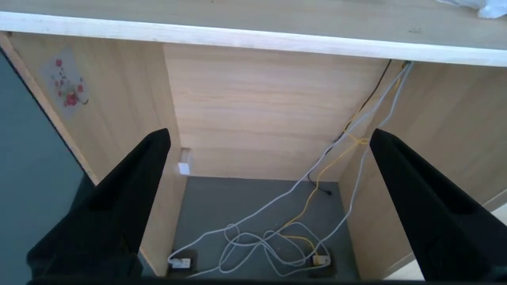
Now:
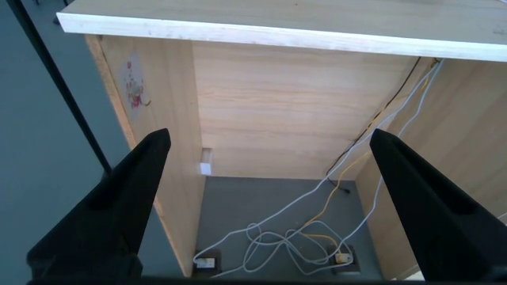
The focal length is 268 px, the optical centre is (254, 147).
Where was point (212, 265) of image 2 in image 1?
[188, 265]
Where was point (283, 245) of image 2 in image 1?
[261, 246]
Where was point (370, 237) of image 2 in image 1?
[349, 239]
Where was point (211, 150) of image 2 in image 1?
[189, 150]
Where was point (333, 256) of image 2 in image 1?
[310, 257]
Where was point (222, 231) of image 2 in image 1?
[199, 231]
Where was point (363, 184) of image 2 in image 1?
[344, 185]
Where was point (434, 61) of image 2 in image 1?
[405, 62]
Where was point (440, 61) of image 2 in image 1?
[410, 62]
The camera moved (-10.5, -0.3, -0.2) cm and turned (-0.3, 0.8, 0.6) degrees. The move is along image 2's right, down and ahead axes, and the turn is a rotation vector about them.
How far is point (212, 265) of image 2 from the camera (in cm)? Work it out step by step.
In image 1: (188, 265)
Lens distortion: small
Without the rotation = (188, 265) rotated by (0.3, -0.8, -0.6) degrees = (185, 264)
Parallax in x = 185 - 212 = -27 px
Pixels from centre = 185 - 254 = -69 px
Depth = (focal length × move right - pixels from centre × move ahead) / parallax = (268 × (-10.5) - (-69) × (-0.2)) / (-27) = (-2814 - 13.8) / (-27) = -2827.8 / (-27) = 104.7 cm
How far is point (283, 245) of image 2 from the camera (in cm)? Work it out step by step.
In image 1: (261, 246)
Lens distortion: small
Without the rotation = (261, 246) rotated by (0.3, -0.8, -0.6) degrees = (258, 244)
Parallax in x = 258 - 283 = -25 px
Pixels from centre = 258 - 254 = 4 px
Depth = (focal length × move right - pixels from centre × move ahead) / parallax = (268 × (-10.5) - 4 × (-0.2)) / (-25) = (-2814 - (-0.8)) / (-25) = -2813.2 / (-25) = 112.5 cm
